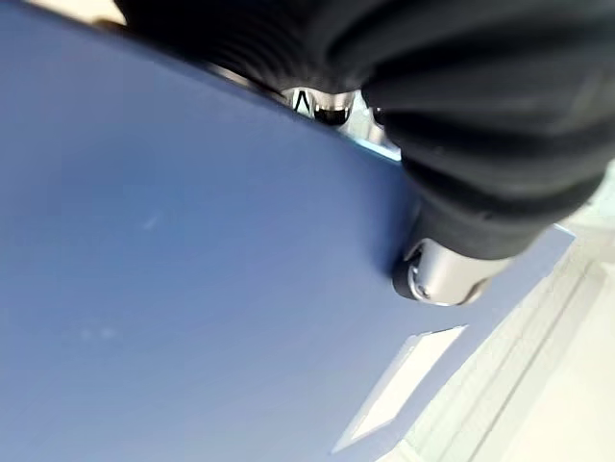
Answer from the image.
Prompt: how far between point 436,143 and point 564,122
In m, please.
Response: 0.024 m.

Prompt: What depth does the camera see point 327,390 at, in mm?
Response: 115 mm.

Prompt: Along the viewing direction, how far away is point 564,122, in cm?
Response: 4.0 cm.

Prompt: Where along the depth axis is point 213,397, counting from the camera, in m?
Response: 0.084 m.

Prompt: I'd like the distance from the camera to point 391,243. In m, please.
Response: 0.084 m.

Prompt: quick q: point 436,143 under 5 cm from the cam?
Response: No.

